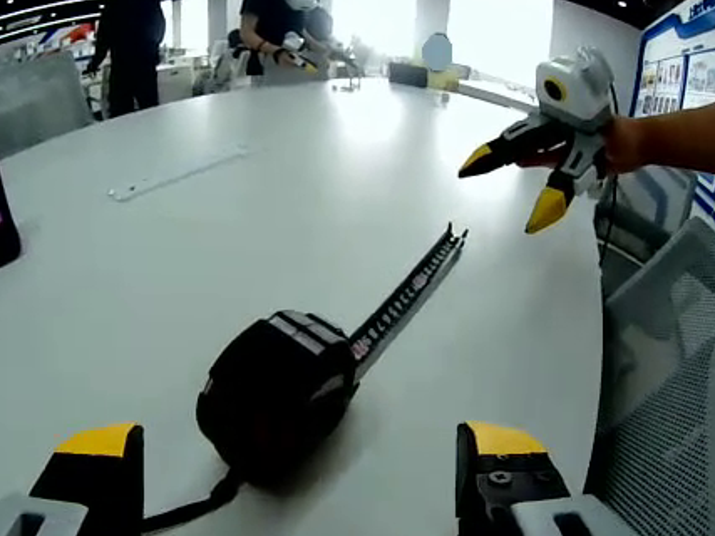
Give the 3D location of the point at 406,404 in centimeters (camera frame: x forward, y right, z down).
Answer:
(23.1, 3.5, 9.4)

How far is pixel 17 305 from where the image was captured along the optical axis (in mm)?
228

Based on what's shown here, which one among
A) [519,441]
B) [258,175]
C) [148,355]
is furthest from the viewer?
[258,175]

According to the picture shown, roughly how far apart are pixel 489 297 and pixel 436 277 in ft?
0.19

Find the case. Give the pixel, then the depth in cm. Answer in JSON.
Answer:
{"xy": [275, 389], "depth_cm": 13.6}

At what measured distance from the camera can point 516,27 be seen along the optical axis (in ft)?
13.38

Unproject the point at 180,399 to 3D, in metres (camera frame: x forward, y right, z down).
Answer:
(0.206, -0.118, 0.090)

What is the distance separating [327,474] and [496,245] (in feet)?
1.13

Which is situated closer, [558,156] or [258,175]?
[558,156]

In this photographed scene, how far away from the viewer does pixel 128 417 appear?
0.602ft

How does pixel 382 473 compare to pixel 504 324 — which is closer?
pixel 382 473

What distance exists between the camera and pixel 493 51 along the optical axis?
14.539ft

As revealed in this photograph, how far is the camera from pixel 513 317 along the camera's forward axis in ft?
1.03

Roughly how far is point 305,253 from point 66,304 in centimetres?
24.9

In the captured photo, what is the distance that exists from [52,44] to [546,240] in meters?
7.05

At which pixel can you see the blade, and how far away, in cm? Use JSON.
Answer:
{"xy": [409, 298], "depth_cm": 30.5}

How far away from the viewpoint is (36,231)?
0.33 metres

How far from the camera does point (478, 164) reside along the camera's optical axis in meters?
0.32

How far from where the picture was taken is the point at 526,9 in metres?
3.85
